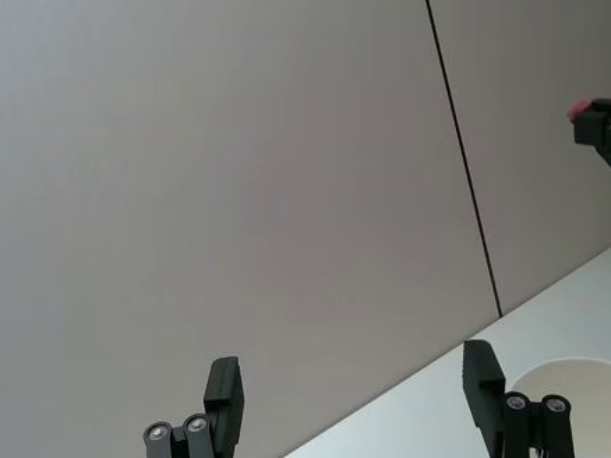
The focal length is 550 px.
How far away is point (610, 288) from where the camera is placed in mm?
615

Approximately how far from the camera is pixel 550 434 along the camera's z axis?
0.485 feet

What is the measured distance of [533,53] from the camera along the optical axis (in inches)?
22.62

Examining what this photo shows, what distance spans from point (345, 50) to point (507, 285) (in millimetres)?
331

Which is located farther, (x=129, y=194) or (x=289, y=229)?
(x=289, y=229)

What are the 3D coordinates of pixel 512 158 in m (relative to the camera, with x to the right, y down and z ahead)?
(0.229, -0.078, 0.592)

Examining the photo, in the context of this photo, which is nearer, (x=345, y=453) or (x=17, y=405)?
(x=17, y=405)

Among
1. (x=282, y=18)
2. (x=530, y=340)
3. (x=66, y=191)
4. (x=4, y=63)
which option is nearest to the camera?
(x=4, y=63)

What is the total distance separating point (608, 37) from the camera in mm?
616

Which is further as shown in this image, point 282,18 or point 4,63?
point 282,18

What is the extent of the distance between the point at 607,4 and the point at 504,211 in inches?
10.82

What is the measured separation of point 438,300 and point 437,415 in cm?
11.9

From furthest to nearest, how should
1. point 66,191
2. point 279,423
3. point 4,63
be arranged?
point 279,423
point 66,191
point 4,63

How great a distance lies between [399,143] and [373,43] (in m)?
0.098

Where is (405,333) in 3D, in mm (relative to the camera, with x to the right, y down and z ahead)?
(104, 107, 577)

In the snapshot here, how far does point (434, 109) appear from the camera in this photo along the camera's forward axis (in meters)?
0.536

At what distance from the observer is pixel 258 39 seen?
44.7cm

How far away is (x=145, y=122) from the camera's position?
424 millimetres

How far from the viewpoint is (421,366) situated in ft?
1.951

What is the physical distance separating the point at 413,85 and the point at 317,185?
13.8 centimetres

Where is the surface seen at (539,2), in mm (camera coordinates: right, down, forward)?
(252, -244, 562)

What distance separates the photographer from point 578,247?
26.23 inches

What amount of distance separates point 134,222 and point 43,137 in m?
0.090
